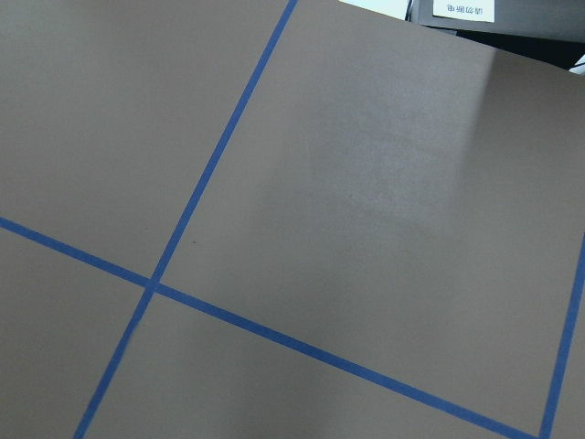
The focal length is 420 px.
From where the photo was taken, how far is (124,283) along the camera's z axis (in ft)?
1.413

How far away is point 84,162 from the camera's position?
0.468m

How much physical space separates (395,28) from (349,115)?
0.426 feet

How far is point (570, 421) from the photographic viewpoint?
0.388 metres

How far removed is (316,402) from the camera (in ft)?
1.301

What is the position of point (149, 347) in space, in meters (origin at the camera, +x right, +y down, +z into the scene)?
(-0.141, 0.126, 0.413)

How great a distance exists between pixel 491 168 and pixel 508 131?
51 mm

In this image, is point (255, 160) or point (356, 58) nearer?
point (255, 160)

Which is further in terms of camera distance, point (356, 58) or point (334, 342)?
point (356, 58)

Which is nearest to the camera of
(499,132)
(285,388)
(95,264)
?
(285,388)

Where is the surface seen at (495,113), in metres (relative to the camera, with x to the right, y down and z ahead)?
(0.227, -0.117, 0.475)

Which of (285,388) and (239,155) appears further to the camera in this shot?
(239,155)

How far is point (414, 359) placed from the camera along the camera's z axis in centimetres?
40.5

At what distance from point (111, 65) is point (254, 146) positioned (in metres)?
0.203

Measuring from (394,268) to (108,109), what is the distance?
365 mm

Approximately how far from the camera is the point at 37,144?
1.557 ft

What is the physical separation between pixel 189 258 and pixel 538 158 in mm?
389

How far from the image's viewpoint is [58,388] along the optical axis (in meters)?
0.404

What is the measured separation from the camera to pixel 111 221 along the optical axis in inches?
17.66

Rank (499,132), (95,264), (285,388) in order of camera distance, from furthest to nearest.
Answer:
(499,132), (95,264), (285,388)

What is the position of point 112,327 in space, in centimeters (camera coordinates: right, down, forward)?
(-17.9, 10.9, 41.9)

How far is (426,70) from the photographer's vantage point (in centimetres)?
49.1

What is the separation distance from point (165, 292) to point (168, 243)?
0.050 m
